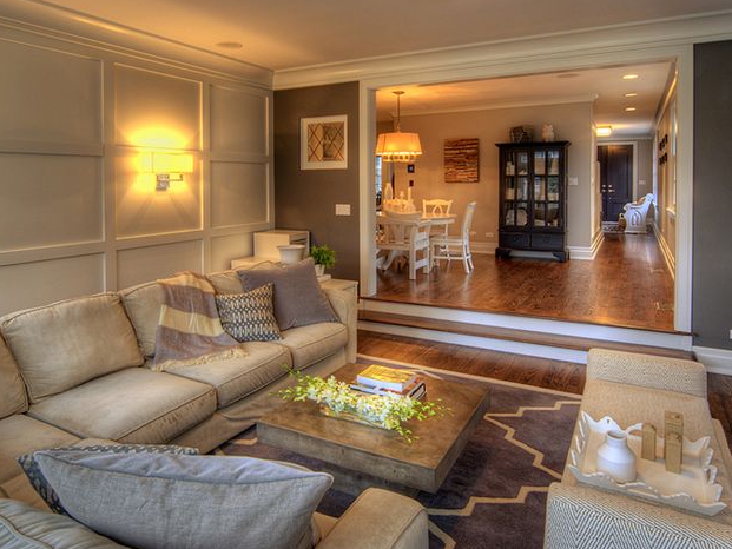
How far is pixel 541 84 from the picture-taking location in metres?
7.74

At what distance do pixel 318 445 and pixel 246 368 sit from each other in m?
0.89

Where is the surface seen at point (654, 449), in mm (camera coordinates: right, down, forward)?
(1038, 629, 2036)

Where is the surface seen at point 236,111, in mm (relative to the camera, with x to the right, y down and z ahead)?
(-1324, -1665, 5776)

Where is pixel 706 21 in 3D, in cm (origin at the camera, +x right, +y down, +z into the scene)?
(254, -189, 425)

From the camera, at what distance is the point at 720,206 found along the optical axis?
4.36 metres

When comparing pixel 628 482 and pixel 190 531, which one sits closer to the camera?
pixel 190 531

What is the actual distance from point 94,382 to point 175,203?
8.80ft

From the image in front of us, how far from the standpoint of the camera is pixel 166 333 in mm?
3153

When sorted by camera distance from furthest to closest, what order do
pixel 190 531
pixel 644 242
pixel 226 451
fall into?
pixel 644 242
pixel 226 451
pixel 190 531

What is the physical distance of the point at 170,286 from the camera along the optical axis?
335cm

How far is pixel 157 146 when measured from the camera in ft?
16.1

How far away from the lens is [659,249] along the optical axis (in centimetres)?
1072

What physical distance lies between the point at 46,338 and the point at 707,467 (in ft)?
9.07

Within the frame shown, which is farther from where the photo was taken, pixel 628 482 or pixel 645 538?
pixel 628 482

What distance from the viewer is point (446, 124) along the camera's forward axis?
10.2 m

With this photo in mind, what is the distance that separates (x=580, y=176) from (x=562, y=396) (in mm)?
6389

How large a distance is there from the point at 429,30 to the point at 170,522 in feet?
14.4

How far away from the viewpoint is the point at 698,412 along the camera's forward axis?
2443 millimetres

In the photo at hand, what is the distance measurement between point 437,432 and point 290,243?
383 centimetres

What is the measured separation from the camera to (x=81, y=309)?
2820mm

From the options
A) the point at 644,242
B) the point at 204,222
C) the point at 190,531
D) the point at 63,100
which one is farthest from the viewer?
the point at 644,242

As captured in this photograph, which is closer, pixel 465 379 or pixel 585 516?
pixel 585 516
